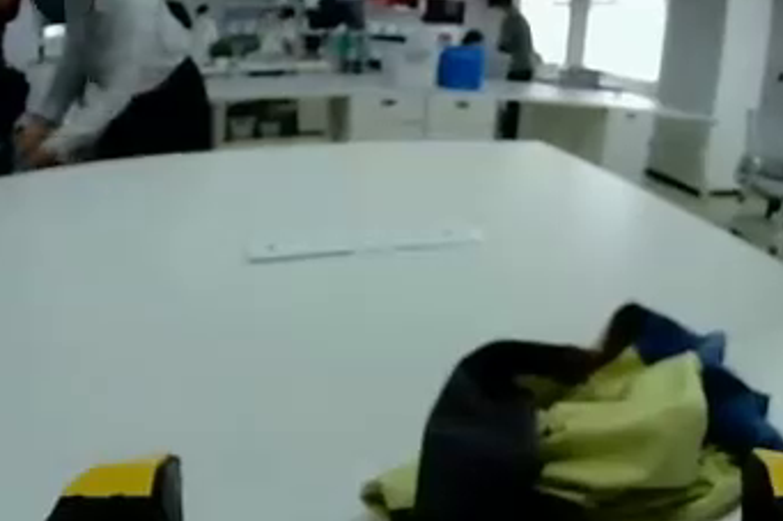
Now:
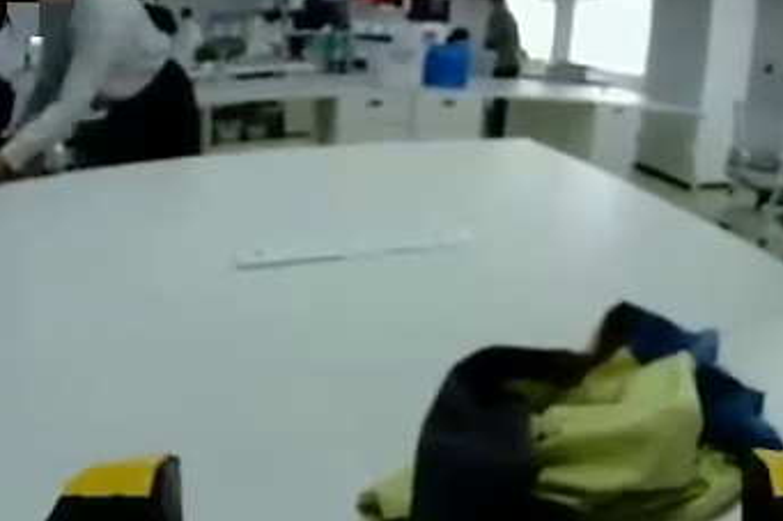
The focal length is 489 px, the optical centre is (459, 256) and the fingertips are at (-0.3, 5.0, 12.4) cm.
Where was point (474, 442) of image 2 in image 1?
[482, 434]
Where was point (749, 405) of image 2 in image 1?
[754, 407]
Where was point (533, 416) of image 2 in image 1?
[539, 411]
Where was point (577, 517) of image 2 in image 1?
[582, 513]
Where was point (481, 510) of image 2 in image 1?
[486, 503]
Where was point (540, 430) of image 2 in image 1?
[546, 425]
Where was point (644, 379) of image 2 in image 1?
[650, 379]
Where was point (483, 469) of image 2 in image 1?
[489, 462]
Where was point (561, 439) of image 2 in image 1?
[566, 435]
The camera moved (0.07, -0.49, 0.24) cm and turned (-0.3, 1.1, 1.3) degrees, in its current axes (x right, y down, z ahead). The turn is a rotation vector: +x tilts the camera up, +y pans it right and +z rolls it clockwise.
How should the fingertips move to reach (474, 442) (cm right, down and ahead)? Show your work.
Same point in image 1: (482, 434)
Lens distortion: too large to triangulate
Depth by eye ≈ 21.6 cm
Right of the camera ≈ 0.7 cm
Down from the camera ≈ 8.6 cm
From the fingertips = (right, down, depth) - fingertips = (0.7, 8.6, 21.6) - (-0.3, 5.0, 12.4) = (1.0, 3.6, 9.2) cm
Would the fingertips close on that exact spot? no
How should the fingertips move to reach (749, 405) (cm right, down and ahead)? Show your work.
Same point in image 1: (754, 407)
Lens distortion: too large to triangulate
Depth by eye ≈ 27.6 cm
Right of the camera ≈ 19.6 cm
Down from the camera ≈ 10.0 cm
From the fingertips = (right, down, depth) - fingertips = (19.6, 10.0, 27.6) - (-0.3, 5.0, 12.4) = (19.9, 5.0, 15.2) cm
Would the fingertips close on that exact spot? no
